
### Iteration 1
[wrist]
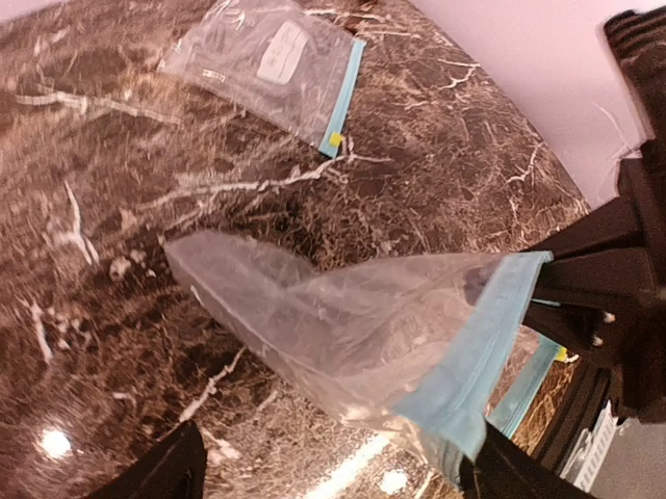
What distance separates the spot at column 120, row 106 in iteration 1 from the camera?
10.0 inches

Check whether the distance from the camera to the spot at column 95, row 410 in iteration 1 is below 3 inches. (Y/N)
N


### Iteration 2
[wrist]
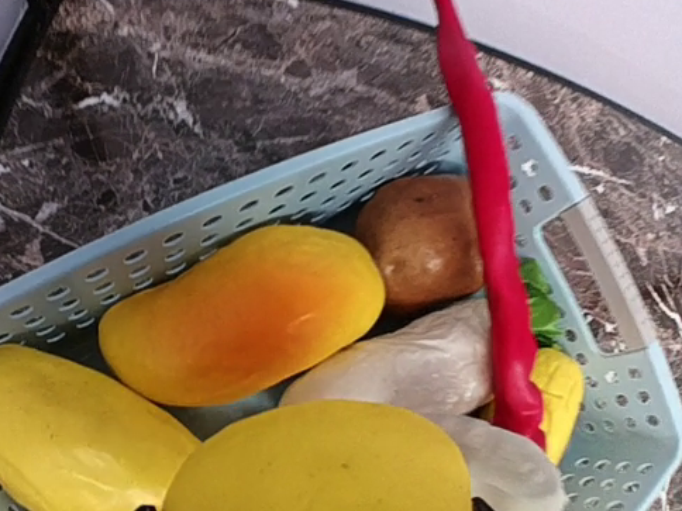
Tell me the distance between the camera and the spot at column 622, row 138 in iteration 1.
17.4 inches


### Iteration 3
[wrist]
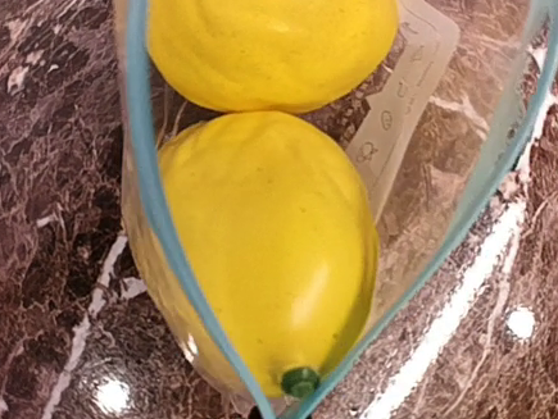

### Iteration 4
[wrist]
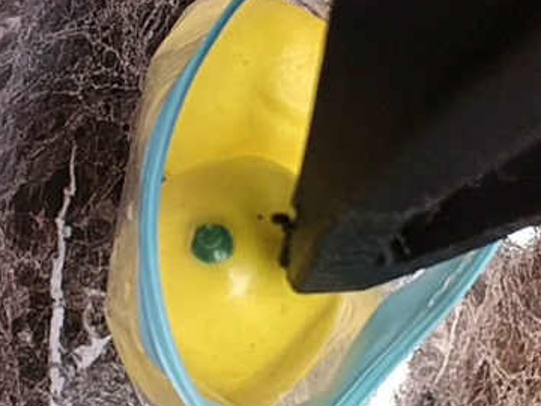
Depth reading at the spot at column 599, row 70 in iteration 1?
16.4 inches


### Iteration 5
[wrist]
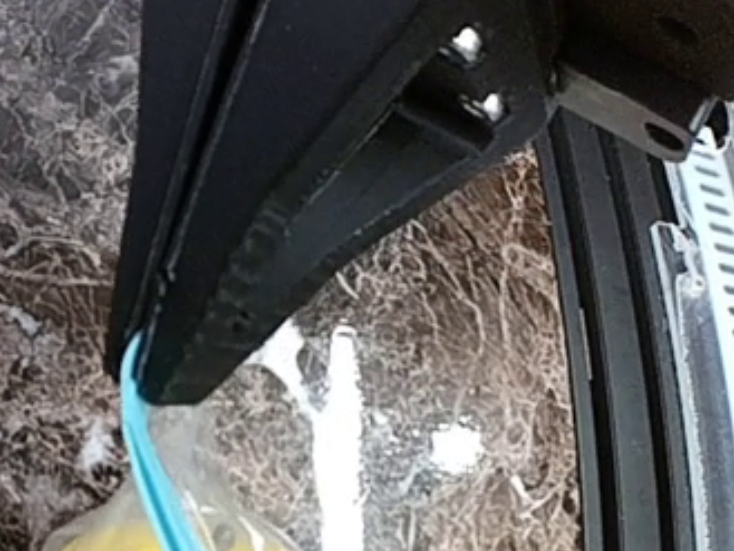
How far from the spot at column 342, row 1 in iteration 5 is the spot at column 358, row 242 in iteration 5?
1.8 inches

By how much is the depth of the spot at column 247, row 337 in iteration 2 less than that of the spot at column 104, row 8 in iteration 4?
1.8 inches


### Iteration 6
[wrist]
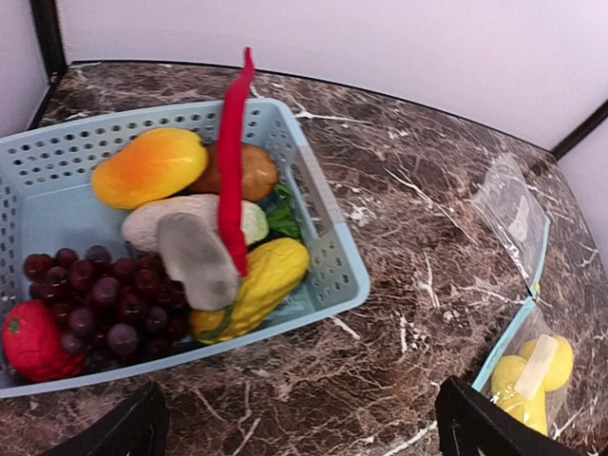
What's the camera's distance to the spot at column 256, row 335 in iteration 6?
7.7 inches

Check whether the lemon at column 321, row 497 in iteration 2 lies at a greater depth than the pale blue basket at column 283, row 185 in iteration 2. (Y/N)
N

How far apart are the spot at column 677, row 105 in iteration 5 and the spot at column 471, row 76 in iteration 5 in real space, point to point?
1.4 inches

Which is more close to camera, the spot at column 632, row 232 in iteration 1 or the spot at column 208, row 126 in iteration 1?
the spot at column 632, row 232 in iteration 1

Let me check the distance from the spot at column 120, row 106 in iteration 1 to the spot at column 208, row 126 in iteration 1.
3.3 inches

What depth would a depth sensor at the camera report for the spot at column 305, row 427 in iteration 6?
9.7 inches

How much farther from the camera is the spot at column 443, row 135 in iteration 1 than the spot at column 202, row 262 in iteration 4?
11.0 inches

